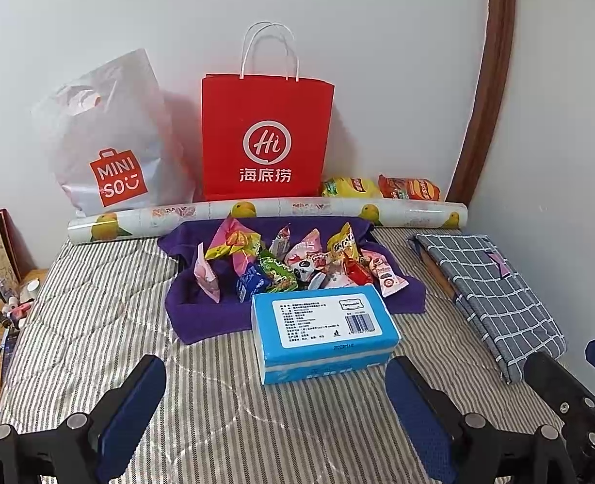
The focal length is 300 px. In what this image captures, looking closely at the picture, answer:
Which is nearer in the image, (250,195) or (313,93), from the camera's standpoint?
(313,93)

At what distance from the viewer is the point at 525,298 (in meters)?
0.456

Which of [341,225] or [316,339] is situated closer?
[316,339]

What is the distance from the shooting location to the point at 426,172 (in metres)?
0.770

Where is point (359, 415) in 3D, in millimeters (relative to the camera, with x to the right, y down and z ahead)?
(71, 184, 278)

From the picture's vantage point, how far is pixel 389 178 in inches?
28.11

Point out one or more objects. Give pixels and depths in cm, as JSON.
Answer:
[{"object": "purple cloth", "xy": [203, 313], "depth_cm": 33.0}, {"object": "folded grey checked cloth", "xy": [489, 290], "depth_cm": 46.2}, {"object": "white Miniso plastic bag", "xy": [111, 144], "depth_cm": 39.9}, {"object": "snacks", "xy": [291, 259], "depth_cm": 41.9}, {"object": "printed roll", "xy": [266, 213], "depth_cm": 52.3}, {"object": "red paper bag", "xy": [266, 133], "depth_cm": 49.9}]

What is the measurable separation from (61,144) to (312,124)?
44.2cm

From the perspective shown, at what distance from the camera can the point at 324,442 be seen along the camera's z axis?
0.819 ft

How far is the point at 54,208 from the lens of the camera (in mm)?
553

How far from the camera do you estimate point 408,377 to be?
0.300 ft

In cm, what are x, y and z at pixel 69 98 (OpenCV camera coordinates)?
(-33.8, -23.6, 31.8)

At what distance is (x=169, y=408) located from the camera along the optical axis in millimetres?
252

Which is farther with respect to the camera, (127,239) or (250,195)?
(250,195)

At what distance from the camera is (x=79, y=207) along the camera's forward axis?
0.444 m

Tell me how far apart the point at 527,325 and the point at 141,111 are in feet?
2.424

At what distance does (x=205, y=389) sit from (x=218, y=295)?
0.134 metres

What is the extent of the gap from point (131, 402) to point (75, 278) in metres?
0.441
